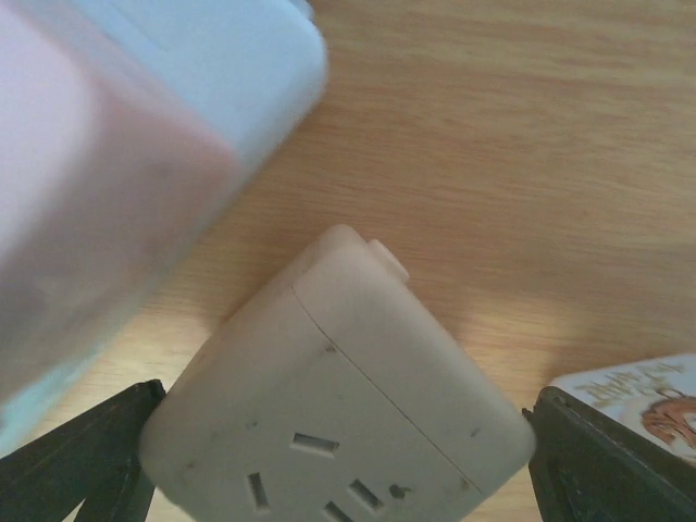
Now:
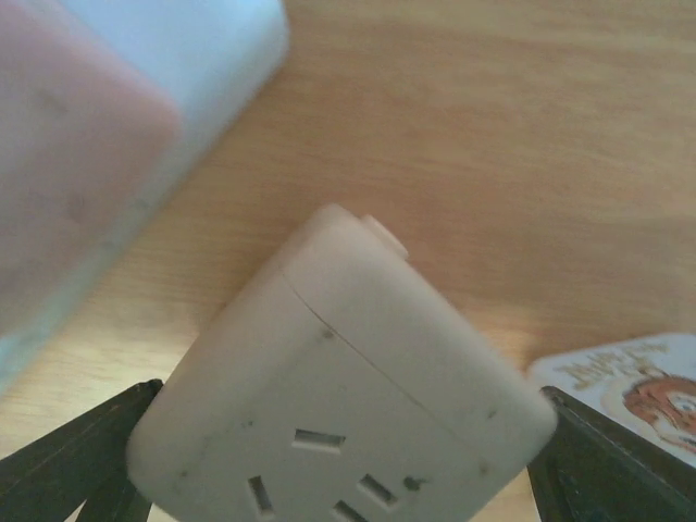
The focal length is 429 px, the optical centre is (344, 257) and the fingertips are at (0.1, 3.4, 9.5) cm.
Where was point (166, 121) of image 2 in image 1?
[224, 161]
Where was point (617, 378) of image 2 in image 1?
[634, 398]
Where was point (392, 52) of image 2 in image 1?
[421, 89]
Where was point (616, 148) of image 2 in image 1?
[633, 177]
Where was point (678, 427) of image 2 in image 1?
[693, 447]
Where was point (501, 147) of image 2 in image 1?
[522, 176]
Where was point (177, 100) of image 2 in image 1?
[236, 143]
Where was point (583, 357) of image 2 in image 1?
[601, 376]
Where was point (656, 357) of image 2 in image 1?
[673, 377]
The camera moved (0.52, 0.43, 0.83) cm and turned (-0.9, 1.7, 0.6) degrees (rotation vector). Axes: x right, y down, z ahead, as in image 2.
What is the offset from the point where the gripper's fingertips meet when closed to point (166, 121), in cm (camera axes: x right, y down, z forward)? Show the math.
In image 1: (224, 161)
Lens distortion: small
Without the rotation = (224, 161) rotated by (0.9, -1.7, -0.6) degrees = (209, 154)
Parallax in x = 209 - 166 = 43 px
Pixels from centre = 209 - 344 = -135 px
Depth = (focal length * move right - pixels from centre * move ahead) / parallax = (429 * 0.52 - (-135) * 0.83) / 43 = (223.08 - (-112.05)) / 43 = 335.13 / 43 = 7.8 cm
Right of the camera = (x - centre x) * depth / focal length = (166 - 344) * 7.8 / 429 = -3.2 cm
Down from the camera = (y - centre y) * depth / focal length = (121 - 257) * 7.8 / 429 = -2.5 cm
From the fingertips = (right, down, depth) - fingertips = (-3.2, -2.5, 7.8) - (0.1, 3.4, 9.5) = (-3.3, -5.9, -1.7) cm
Between the fingers? no
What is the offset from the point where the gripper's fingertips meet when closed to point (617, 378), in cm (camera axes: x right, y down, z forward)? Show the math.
In image 1: (634, 398)
Lens distortion: small
Without the rotation = (634, 398) rotated by (0.9, -1.7, -0.6) degrees = (616, 385)
Parallax in y = 385 - 378 = 7 px, too small to triangulate
Depth ≈ 11.0 cm
Right of the camera = (x - centre x) * depth / focal length = (617 - 344) * 11.0 / 429 = 7.0 cm
Down from the camera = (y - centre y) * depth / focal length = (378 - 257) * 11.0 / 429 = 3.1 cm
From the fingertips = (right, down, depth) - fingertips = (7.0, 3.1, 11.0) - (0.1, 3.4, 9.5) = (6.9, -0.3, 1.5) cm
Between the fingers? no
